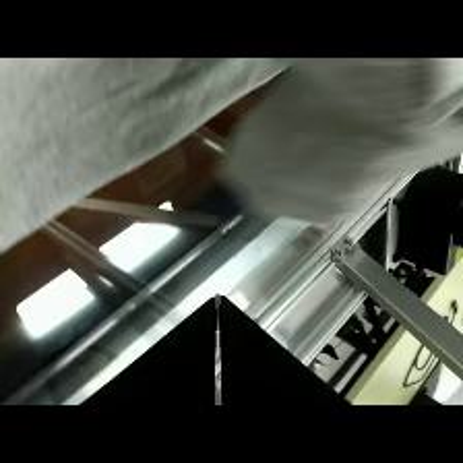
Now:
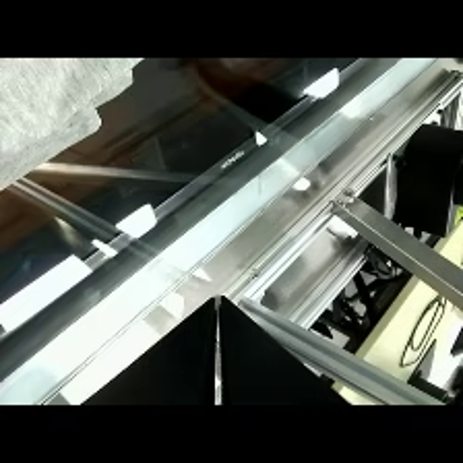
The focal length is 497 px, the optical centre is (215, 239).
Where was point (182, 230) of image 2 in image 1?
[188, 290]
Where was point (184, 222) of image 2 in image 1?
[190, 282]
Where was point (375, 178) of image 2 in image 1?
[375, 222]
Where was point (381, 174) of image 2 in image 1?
[381, 217]
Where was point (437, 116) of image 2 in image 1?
[440, 156]
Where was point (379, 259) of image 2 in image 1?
hidden
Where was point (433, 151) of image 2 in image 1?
[433, 195]
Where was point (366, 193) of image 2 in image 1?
[367, 235]
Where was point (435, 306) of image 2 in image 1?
hidden
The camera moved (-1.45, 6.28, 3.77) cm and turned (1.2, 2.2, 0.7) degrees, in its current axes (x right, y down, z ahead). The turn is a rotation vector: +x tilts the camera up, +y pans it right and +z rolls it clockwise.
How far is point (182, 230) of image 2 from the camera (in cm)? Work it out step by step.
Same point in image 1: (188, 290)
Lens distortion: small
Corrected for the turn = (188, 290) rotated by (-1.2, -2.2, -0.7) degrees = (169, 301)
Parallax in y = 301 - 230 = 71 px
Pixels from centre = 301 - 239 = 62 px
Depth = (focal length * move down - pixels from centre * move ahead) / parallax = (497 * 6.28 - 62 * 3.77) / 71 = (3121.16 - 233.74) / 71 = 2887.42 / 71 = 40.7 cm
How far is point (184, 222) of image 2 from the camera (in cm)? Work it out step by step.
Same point in image 1: (190, 282)
Lens distortion: small
Corrected for the turn = (190, 282) rotated by (-1.2, -2.2, -0.7) degrees = (171, 293)
Parallax in y = 293 - 222 = 71 px
Pixels from centre = 293 - 239 = 54 px
Depth = (focal length * move down - pixels from centre * move ahead) / parallax = (497 * 6.28 - 54 * 3.77) / 71 = (3121.16 - 203.58) / 71 = 2917.58 / 71 = 41.1 cm
